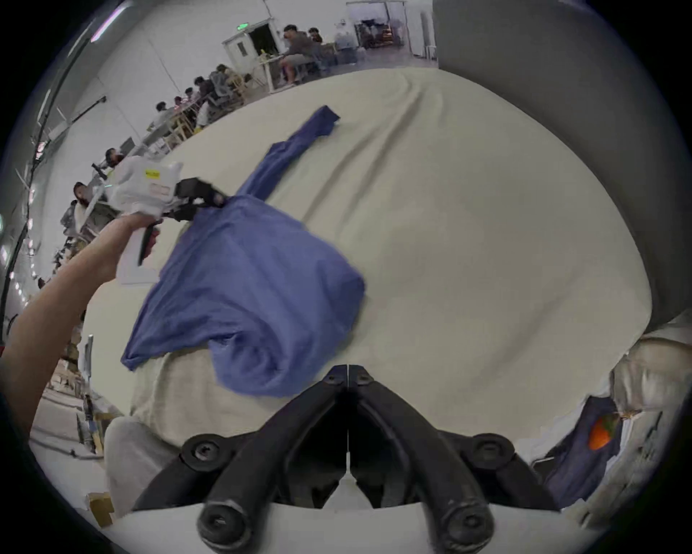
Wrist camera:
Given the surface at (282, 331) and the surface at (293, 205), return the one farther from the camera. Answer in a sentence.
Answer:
That would be the surface at (293, 205).
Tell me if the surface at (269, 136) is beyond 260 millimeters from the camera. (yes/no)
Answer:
yes
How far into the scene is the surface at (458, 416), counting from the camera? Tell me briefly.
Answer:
144 millimeters, roughly.
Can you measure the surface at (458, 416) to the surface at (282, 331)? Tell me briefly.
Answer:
Straight line: 195 millimeters.
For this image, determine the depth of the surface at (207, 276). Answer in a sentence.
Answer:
The depth is 258 millimeters.
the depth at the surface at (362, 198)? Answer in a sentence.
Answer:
The camera is 270 millimeters from the surface at (362, 198).
